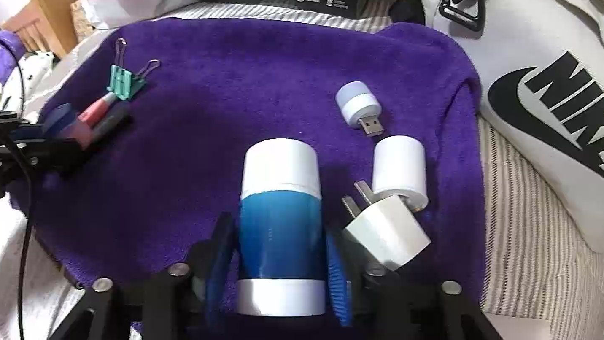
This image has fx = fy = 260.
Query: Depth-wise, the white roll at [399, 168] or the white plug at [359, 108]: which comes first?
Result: The white roll.
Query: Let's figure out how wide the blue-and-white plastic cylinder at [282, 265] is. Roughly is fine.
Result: ~3cm.
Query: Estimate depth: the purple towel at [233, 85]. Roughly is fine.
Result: ~19cm.
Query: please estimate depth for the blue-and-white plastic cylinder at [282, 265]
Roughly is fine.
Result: ~9cm.
